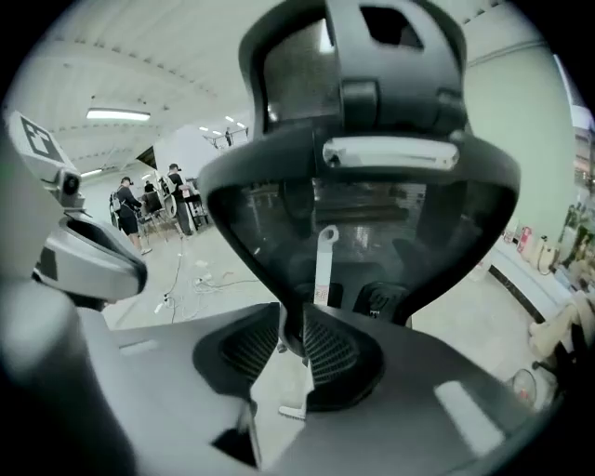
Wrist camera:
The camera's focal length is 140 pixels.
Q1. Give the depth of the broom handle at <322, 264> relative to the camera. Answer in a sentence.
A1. It's 7.6 inches away.

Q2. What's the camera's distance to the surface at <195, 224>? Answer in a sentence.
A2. It's 124.2 inches away.

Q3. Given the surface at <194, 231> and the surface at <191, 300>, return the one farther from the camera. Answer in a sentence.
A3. The surface at <194, 231> sits farther back.

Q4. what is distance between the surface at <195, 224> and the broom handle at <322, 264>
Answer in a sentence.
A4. It's about 155.4 inches.

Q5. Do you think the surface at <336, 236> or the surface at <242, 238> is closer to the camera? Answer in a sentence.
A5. It looks like the surface at <336, 236> is nearer.

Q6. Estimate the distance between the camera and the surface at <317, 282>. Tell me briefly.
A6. About 7.8 inches from the camera.

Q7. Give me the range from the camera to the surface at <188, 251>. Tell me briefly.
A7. 88.1 inches, roughly.

